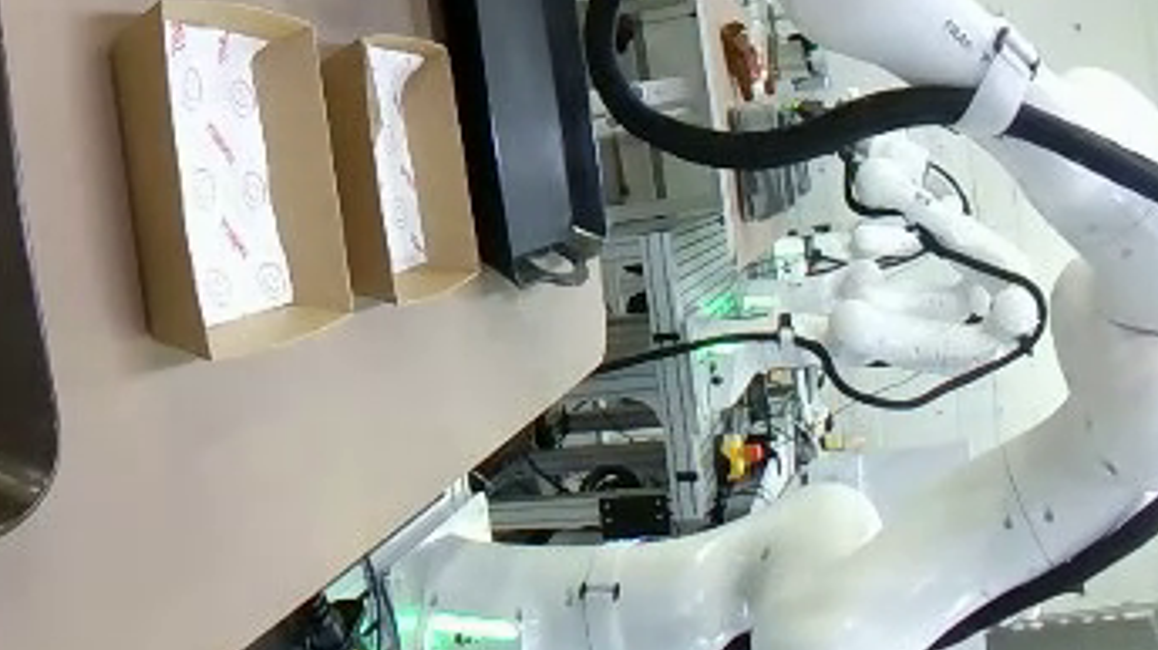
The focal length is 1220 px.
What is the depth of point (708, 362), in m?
2.631
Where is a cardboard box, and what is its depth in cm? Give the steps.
Pixel: (429, 95)
Endpoints: (380, 34), (419, 297)
Apparent span = sqrt((419 - 380)^2 + (297 - 34)^2) = 266 px
Real span ≈ 15.4 cm
Depth = focal length * real span / apparent span = 1220 * 15.4 / 266 = 70.6 cm
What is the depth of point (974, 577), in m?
0.855
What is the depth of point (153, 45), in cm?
46.9
